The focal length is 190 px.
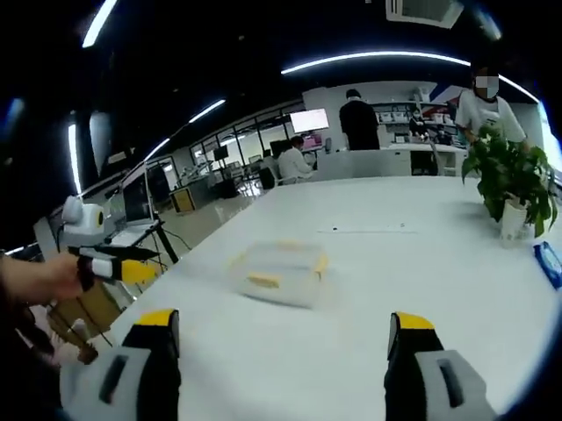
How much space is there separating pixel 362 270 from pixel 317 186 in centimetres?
73.2

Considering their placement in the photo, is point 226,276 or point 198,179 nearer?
point 226,276

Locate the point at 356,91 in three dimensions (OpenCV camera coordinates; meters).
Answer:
(0.969, -1.733, 1.785)

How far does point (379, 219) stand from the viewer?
0.515m

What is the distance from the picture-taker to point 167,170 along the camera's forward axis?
17.178ft

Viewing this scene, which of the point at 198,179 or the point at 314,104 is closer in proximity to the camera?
the point at 314,104

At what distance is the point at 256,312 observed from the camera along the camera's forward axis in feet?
1.059

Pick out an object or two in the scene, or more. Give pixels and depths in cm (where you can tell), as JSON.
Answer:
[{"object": "potted plant", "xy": [509, 184]}, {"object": "yellow latch", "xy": [262, 280], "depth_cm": 31.1}]

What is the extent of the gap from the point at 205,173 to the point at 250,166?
1.429 meters

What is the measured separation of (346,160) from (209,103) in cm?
449.4

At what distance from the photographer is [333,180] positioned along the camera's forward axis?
1.086 m

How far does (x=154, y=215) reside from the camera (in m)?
0.578

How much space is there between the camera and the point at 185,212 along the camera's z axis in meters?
4.669

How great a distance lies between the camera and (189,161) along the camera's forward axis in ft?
18.321

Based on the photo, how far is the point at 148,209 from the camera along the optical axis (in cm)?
56.3

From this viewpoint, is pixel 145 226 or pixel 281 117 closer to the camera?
pixel 145 226

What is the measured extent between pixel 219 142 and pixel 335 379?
641.1 centimetres

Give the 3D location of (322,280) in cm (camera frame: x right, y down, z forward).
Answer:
(8.3, 11.3, 36.2)
